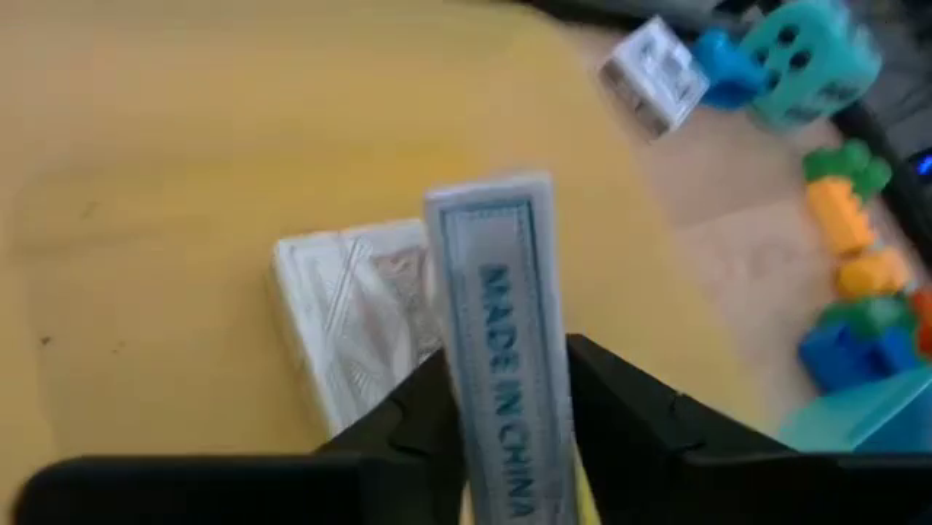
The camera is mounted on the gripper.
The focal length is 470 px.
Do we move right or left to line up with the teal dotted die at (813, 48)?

right

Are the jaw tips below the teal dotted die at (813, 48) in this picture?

yes

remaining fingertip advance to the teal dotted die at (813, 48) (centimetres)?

31.8

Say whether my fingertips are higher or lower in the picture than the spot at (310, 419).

higher

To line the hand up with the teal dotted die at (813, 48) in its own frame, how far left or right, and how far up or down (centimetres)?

26.5 right, 9.3 up

